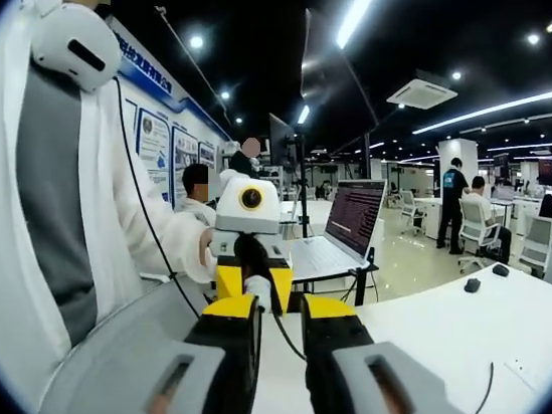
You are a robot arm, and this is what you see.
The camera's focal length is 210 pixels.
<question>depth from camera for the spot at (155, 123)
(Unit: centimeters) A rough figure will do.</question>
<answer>205 cm.</answer>
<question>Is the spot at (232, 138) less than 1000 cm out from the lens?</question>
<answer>Yes.</answer>
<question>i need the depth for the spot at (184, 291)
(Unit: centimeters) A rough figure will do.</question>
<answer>34 cm.</answer>
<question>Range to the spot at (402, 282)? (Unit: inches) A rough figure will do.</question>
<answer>81 in.</answer>
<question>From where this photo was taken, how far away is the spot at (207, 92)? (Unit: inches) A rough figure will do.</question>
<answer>129 in.</answer>
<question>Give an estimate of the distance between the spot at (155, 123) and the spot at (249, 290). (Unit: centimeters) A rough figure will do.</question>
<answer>257 cm.</answer>
